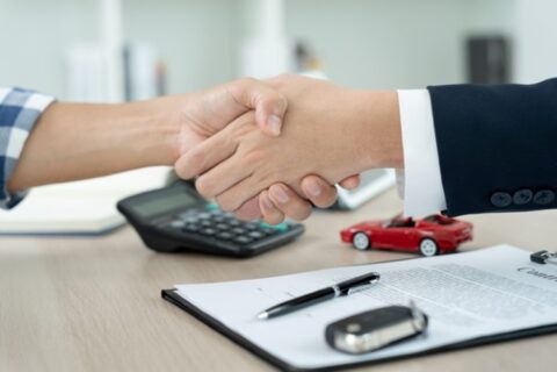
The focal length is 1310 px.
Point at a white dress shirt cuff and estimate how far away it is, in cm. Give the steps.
Location: (419, 156)
Edge pixels: (413, 90), (424, 214)
Size in pixels = √((424 − 413)² + (214 − 90)²) = 124 px
Actual size ≈ 10.1 cm
Depth = focal length × actual size ÷ size in pixels = 1310 × 10.1 ÷ 124 = 106.7 cm
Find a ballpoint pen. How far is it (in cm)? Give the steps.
Location: (322, 295)
Edge pixels: (258, 316), (378, 276)
Size in pixels = √((378 − 258)² + (316 − 276)²) = 126 px
Actual size ≈ 8.8 cm
Depth = focal length × actual size ÷ size in pixels = 1310 × 8.8 ÷ 126 = 91.5 cm
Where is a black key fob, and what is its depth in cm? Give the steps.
Location: (375, 329)
Edge pixels: (326, 340), (426, 317)
Size in pixels = √((426 − 326)² + (340 − 317)²) = 103 px
Actual size ≈ 6.4 cm
Depth = focal length × actual size ÷ size in pixels = 1310 × 6.4 ÷ 103 = 81.4 cm
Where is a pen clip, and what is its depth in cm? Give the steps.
Location: (362, 286)
Edge pixels: (346, 294), (378, 279)
Size in pixels = √((378 − 346)² + (294 − 279)²) = 35 px
Actual size ≈ 2.5 cm
Depth = focal length × actual size ÷ size in pixels = 1310 × 2.5 ÷ 35 = 93.6 cm
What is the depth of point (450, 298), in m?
0.909
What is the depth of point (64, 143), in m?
1.226
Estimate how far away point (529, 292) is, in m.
0.919
